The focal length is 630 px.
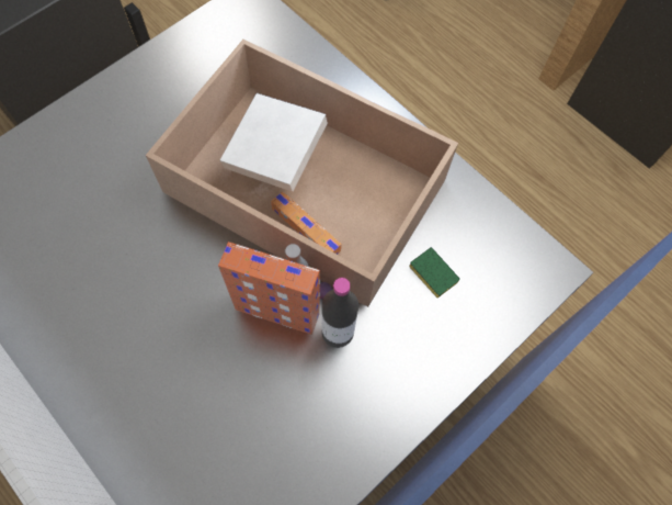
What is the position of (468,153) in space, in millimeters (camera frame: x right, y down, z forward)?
(529, -396, 2522)

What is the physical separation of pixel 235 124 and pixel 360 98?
1.199 feet

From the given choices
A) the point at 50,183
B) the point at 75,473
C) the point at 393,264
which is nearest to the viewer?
the point at 75,473

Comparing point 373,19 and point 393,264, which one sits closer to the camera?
point 393,264

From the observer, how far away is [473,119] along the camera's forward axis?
101.92 inches

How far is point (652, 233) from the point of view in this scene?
94.26 inches

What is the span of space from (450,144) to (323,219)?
0.352m

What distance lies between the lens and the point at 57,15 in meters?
1.991

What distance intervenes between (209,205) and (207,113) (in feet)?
0.840

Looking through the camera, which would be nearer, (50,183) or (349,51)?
(50,183)

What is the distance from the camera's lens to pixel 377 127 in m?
1.560

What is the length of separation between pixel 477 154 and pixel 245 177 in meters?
1.229

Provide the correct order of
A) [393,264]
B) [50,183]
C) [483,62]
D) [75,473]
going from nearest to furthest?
[75,473], [393,264], [50,183], [483,62]

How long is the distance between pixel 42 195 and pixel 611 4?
2.051m

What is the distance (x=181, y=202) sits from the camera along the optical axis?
1.576 metres

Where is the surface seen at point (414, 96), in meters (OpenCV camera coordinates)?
(0.328, -0.650, 2.630)

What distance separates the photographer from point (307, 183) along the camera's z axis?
1.602 meters

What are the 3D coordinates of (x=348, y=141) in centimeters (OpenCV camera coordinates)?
(3.2, -29.3, 165.7)

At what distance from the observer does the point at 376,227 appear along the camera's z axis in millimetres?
1556

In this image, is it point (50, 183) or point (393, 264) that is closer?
point (393, 264)

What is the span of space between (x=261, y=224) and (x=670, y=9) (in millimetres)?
1544

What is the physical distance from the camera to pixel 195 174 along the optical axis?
5.273ft

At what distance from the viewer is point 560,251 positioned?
154.3cm
